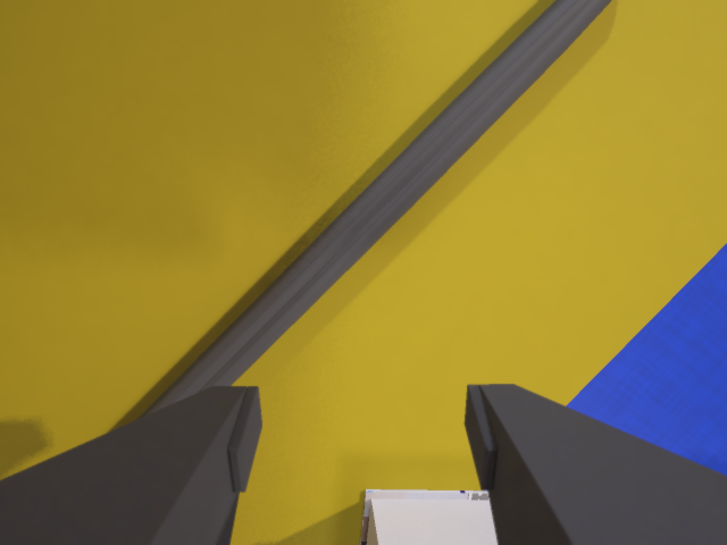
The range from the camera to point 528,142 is 0.12 metres.
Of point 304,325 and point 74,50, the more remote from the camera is point 304,325.
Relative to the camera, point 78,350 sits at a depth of 0.12 metres.
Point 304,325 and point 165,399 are 0.03 metres apart.
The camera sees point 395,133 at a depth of 0.12 metres.
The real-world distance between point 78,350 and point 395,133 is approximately 0.08 metres.
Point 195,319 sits 0.12 metres from the camera.
